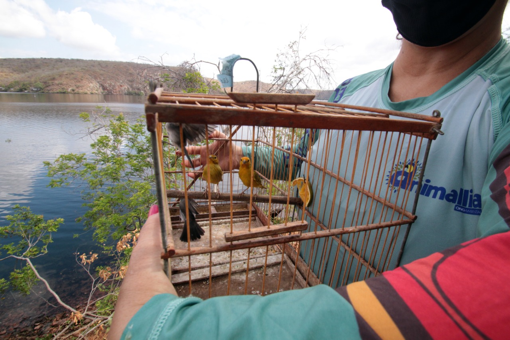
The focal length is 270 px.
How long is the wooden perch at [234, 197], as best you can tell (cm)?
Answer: 24.0 centimeters
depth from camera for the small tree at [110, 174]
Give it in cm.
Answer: 182.1 centimeters
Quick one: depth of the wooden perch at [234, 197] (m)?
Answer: 0.467 meters
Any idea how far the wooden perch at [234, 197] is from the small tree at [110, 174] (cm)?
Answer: 165.4 centimeters
